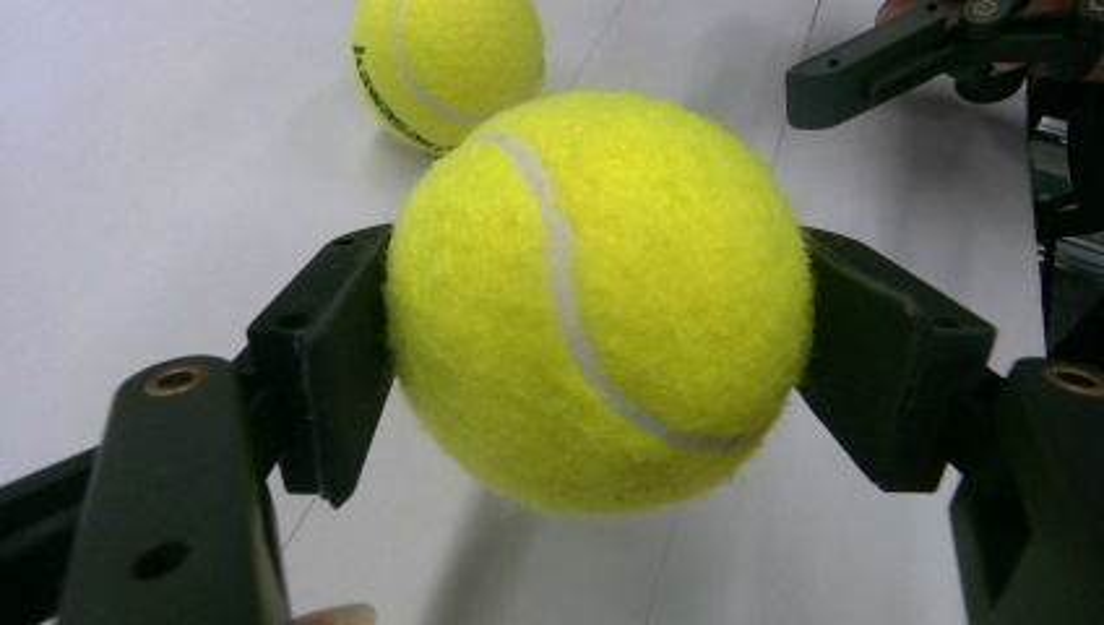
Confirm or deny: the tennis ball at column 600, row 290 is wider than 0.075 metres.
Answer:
No
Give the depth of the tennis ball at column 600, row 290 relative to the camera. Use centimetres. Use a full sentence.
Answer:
Seen from the camera, the tennis ball at column 600, row 290 lies at a depth of 5.9 centimetres.
